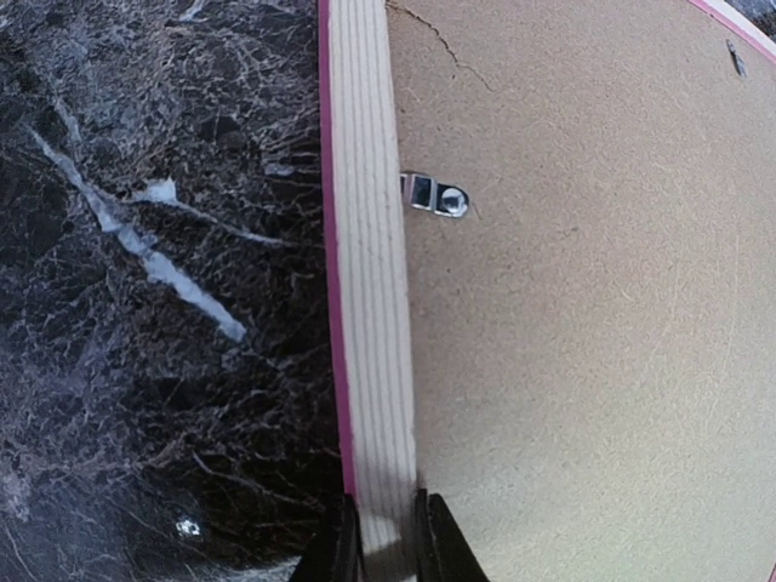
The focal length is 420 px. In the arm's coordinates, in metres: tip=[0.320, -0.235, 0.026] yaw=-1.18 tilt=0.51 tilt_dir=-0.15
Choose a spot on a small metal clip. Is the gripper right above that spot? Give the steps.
Small metal clip: at (424, 193)
Spot straight below the gripper: (377, 497)
Error right in the picture ≈ 0.013 m
Error up in the picture ≈ 0.079 m
Picture right, in the arm's axes = (cos(yaw), sin(yaw)) = (cos(-1.18), sin(-1.18)) = (0.381, -0.925)
Picture up, in the arm's axes = (-sin(yaw), cos(yaw)) = (0.925, 0.381)
Move = error right * picture right + error up * picture up = 0.013 * (0.381, -0.925) + 0.079 * (0.925, 0.381) = (0.078, 0.018) m
New position = tip + move = (0.320, -0.235) + (0.078, 0.018) = (0.398, -0.217) m
Length of the move = sqrt(0.078^2 + 0.018^2) = 0.080 m
Lined up (within 0.02 m)? 0.080 >= 0.02, so no
